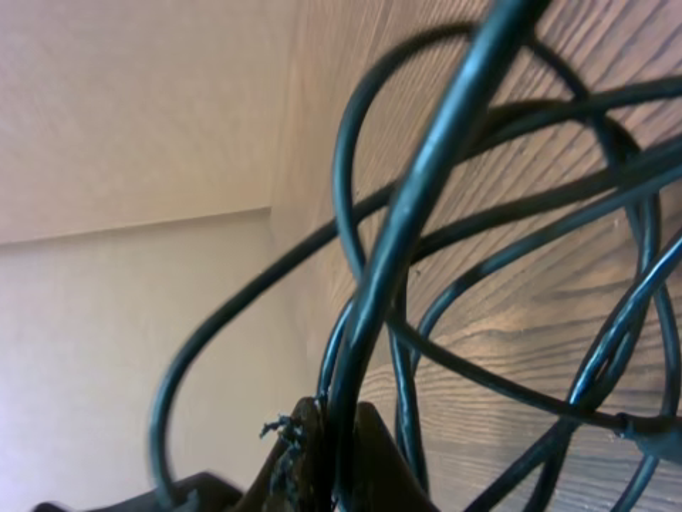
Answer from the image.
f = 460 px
| pixel (300, 121)/pixel (237, 195) farther from lens | Pixel (237, 195). |
| pixel (539, 259) depth (from camera) | 8.4 inches. |
| pixel (446, 59) depth | 9.9 inches. |
| closer to camera (pixel (309, 189) vs pixel (151, 218)) | Pixel (309, 189). |
| pixel (270, 171) depth from viewpoint | 32.9 inches. |
| 3D dist pixel (151, 218) to pixel (300, 121) | 18.4 inches. |
